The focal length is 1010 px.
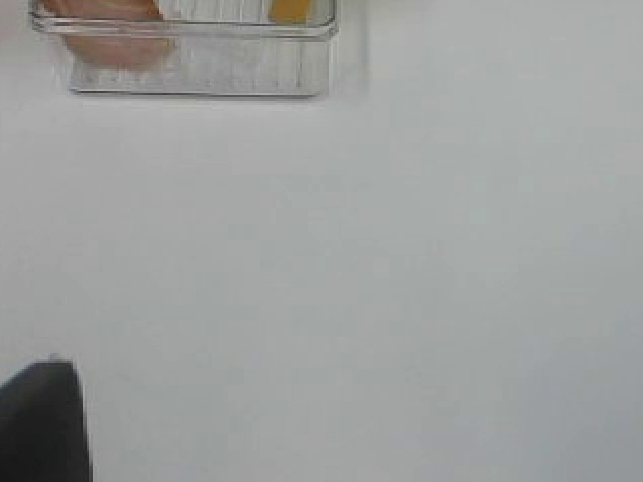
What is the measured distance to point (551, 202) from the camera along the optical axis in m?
0.433

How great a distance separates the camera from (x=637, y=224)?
1.397 feet

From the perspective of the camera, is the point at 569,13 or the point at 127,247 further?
the point at 569,13

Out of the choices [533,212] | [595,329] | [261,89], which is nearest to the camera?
[595,329]

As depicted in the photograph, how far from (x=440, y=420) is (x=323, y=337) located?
0.055 metres

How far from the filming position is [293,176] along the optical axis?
0.441 metres

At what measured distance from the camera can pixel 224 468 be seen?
36.4 centimetres

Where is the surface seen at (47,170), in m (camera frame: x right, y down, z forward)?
(-0.117, -0.031, 0.443)

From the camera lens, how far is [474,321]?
39.8 centimetres

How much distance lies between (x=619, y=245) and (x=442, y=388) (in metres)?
0.104

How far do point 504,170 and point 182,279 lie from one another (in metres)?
0.148

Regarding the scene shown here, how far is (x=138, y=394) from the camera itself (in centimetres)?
38.1

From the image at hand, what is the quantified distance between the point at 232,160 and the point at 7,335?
0.384ft

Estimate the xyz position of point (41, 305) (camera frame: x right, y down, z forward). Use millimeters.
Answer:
(-108, 24, 404)

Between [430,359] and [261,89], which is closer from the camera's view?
[430,359]

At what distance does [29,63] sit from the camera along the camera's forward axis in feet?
1.576

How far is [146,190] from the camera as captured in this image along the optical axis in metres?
0.436

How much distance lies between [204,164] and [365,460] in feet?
0.499

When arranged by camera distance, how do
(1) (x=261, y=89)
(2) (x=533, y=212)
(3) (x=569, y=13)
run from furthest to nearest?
(3) (x=569, y=13) > (1) (x=261, y=89) > (2) (x=533, y=212)

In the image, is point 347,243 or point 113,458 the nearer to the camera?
point 113,458

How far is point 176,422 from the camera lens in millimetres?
374

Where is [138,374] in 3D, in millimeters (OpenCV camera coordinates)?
(-68, 49, 386)

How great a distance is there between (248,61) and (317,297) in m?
0.115
